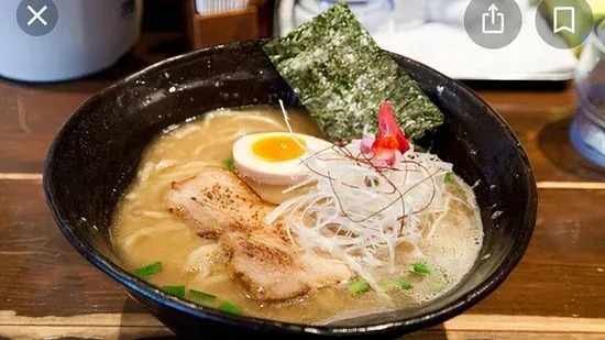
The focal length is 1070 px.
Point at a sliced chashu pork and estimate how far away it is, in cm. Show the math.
Pixel: (250, 238)
Opposite edges: (175, 183), (322, 286)
Span in pixels = sqrt((322 - 175)**2 + (286 - 183)**2) = 179 px
Actual span ~ 7.4 cm
Depth = focal length * actual span / span in pixels = 1070 * 7.4 / 179 = 44.2 cm
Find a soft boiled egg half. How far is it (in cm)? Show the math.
Pixel: (274, 161)
Opposite edges: (239, 173), (329, 142)
Span in pixels = sqrt((329 - 239)**2 + (173 - 142)**2) = 95 px
Actual span ~ 4.4 cm
Depth = focal length * actual span / span in pixels = 1070 * 4.4 / 95 = 49.6 cm
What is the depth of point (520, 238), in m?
0.40
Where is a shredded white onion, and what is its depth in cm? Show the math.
Pixel: (364, 205)
Opposite edges: (265, 218), (450, 196)
Span in pixels = sqrt((450 - 265)**2 + (218 - 196)**2) = 186 px
Actual span ~ 7.9 cm
Depth = focal length * actual span / span in pixels = 1070 * 7.9 / 186 = 45.4 cm
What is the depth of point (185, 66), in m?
0.50
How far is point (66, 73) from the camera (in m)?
0.60
